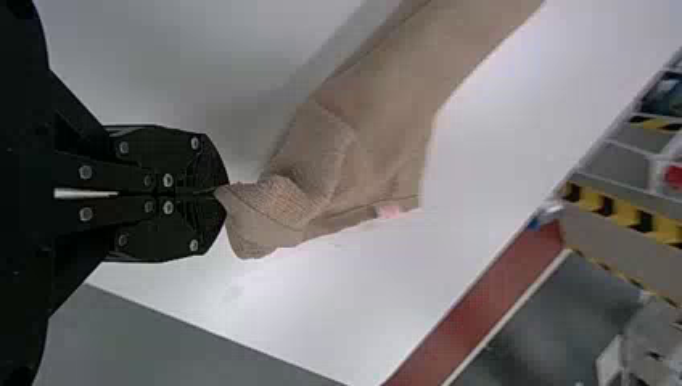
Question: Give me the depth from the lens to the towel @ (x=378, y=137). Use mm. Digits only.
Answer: 292

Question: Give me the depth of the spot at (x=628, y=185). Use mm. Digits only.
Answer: 1971

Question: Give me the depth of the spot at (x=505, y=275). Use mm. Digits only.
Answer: 2420

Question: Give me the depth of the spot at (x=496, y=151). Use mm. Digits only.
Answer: 424

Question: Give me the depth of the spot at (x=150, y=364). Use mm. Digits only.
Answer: 1291

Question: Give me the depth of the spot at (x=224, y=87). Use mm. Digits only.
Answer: 238

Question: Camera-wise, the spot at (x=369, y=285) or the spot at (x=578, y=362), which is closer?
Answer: spot at (x=369, y=285)

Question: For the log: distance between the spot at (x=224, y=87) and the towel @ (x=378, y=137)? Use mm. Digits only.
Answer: 126

